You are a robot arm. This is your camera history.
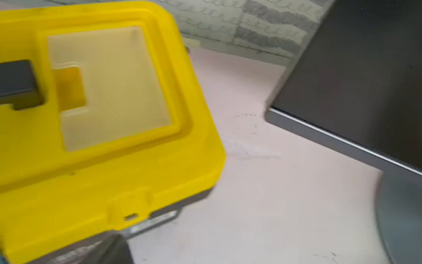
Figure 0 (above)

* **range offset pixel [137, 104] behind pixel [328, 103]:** 3.8 centimeters.
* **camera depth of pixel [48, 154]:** 25.2 centimeters.
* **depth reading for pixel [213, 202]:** 44.3 centimeters.
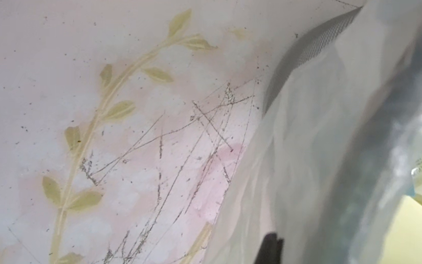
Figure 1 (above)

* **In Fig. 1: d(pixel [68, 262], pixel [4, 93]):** 14.6 centimeters.
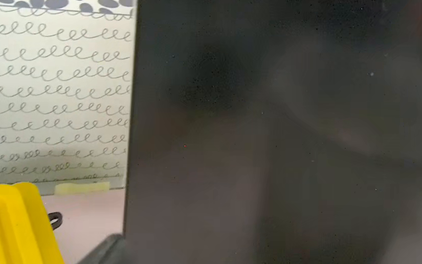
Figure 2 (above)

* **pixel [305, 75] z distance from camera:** 17.8 centimeters.
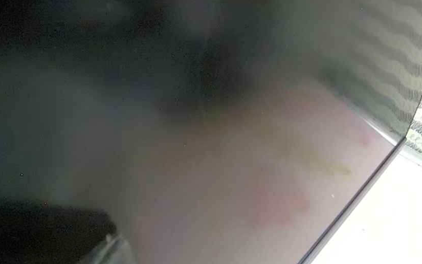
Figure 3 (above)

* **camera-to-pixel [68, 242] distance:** 9.9 centimeters.
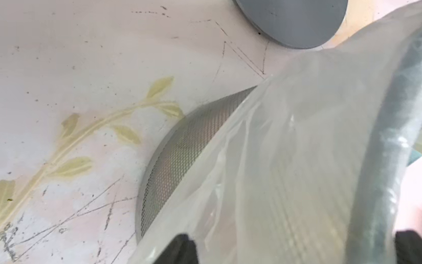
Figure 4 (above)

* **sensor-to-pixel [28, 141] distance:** 29.9 centimeters.
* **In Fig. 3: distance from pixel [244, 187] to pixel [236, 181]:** 0.9 centimeters.
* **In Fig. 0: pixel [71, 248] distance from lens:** 29.9 centimeters.
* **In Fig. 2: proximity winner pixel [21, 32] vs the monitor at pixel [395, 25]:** The monitor at pixel [395, 25].
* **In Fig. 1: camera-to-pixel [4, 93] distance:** 33.5 centimeters.
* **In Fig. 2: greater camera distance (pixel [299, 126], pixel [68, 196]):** Pixel [68, 196].
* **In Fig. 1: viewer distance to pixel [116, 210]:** 35.0 centimeters.
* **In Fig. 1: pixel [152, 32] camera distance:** 31.6 centimeters.
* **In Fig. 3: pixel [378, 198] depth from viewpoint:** 51.8 centimeters.
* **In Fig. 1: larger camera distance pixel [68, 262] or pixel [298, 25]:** Pixel [68, 262].
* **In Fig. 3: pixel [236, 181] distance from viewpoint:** 14.4 centimeters.
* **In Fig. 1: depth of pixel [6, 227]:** 35.8 centimeters.
